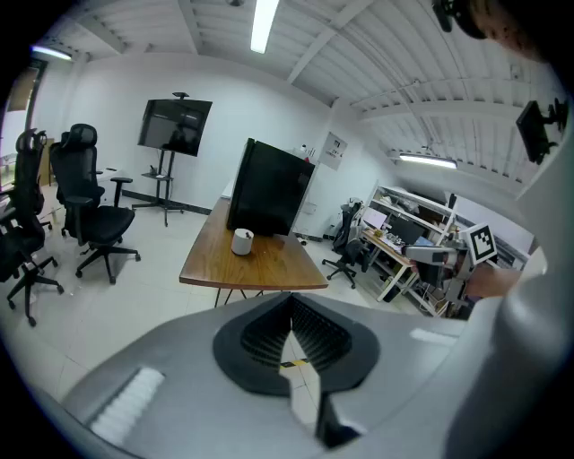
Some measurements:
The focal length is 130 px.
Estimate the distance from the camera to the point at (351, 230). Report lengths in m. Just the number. 1.76
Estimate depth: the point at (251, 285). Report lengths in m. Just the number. 0.44
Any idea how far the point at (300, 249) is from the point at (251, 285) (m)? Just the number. 0.43
